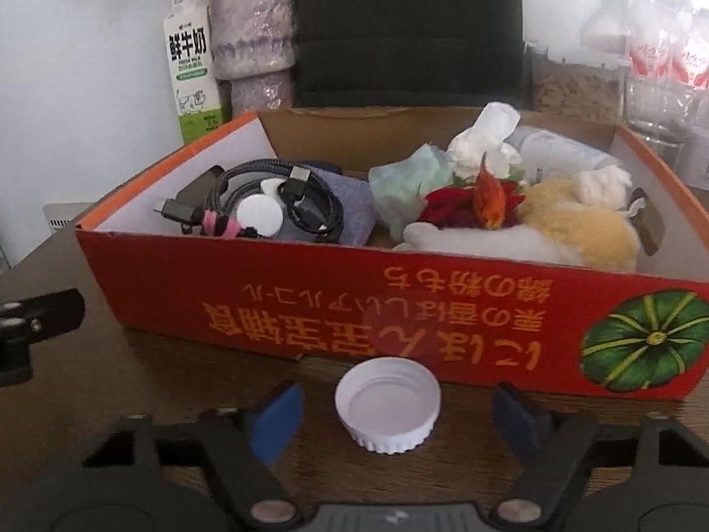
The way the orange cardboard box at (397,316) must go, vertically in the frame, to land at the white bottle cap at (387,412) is down.
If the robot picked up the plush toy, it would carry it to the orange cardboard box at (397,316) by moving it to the left in the frame.
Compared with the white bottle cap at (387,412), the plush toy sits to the right in the photo.
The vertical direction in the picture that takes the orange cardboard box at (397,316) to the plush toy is up.
